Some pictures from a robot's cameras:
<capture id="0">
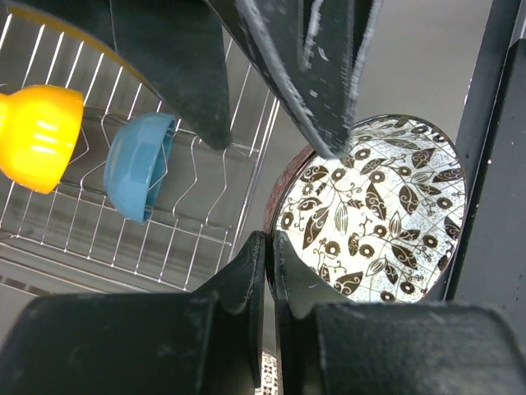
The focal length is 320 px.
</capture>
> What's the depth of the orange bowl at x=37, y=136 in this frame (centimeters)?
28.8
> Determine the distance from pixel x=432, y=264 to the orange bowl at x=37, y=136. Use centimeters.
33.1
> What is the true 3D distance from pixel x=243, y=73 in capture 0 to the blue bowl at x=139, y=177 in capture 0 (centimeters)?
18.9
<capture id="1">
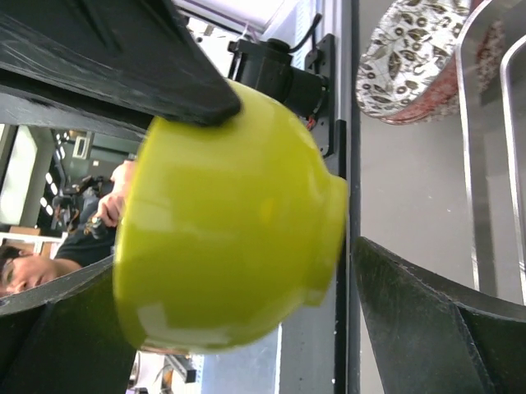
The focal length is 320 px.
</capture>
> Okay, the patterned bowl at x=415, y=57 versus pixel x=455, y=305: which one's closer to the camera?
pixel x=455, y=305
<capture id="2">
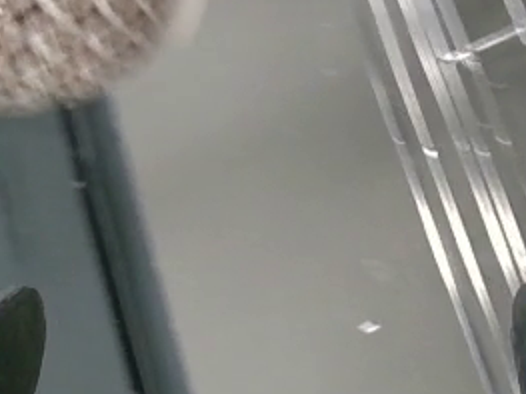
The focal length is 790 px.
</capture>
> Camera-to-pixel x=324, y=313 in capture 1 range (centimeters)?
40.2
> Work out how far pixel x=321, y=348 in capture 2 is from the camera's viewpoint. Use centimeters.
43.2
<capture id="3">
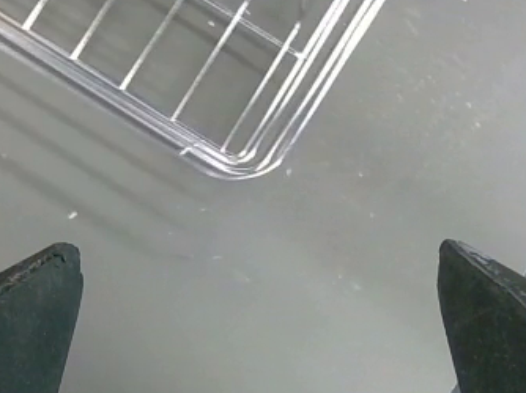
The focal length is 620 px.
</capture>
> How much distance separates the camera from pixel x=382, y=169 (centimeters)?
34.3
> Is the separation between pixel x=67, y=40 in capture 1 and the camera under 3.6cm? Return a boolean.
False
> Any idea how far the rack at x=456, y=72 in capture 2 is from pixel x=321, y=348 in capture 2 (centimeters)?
16.6
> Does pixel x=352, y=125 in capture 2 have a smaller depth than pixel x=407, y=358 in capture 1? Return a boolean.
False
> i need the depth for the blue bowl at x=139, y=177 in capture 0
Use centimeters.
29.4
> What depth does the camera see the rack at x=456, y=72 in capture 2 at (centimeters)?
40.6
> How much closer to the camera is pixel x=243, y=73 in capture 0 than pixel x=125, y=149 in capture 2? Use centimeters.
10.5
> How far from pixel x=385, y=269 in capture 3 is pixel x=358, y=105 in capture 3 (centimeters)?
9.2
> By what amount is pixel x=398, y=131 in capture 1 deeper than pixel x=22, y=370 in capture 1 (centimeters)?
28.1
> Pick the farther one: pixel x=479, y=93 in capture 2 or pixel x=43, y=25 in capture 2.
pixel x=479, y=93 in capture 2
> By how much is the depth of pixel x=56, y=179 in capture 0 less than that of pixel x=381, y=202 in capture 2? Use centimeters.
11.5
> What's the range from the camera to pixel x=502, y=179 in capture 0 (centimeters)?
36.2
